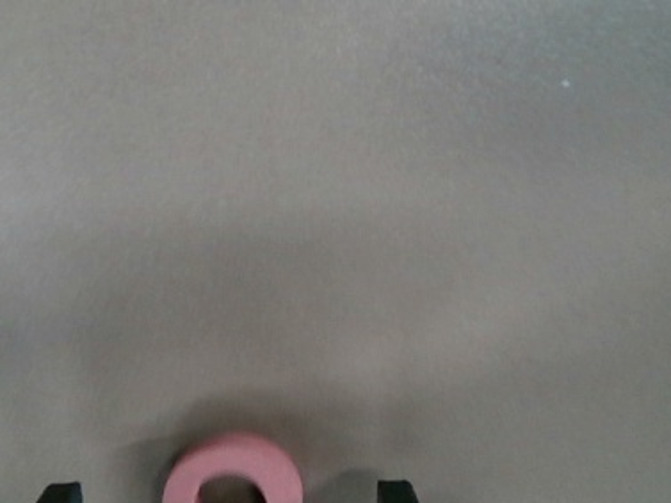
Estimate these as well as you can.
distance from camera to the spot at pixel <25, 50> (cm): 14.5
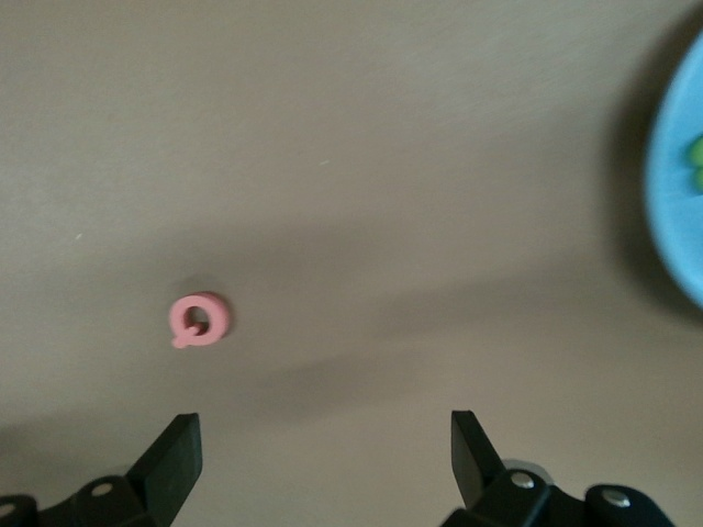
distance from camera to the spot at pixel <259, 316> (cm): 25.8
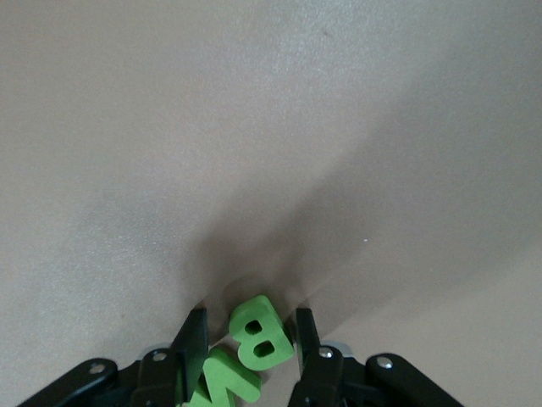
distance from camera to the spot at pixel <511, 387> (cm): 16.3
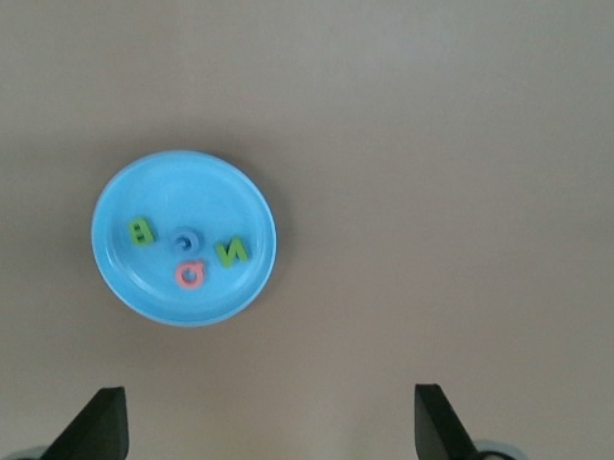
distance from camera to the spot at pixel <183, 253> (cm): 54.6
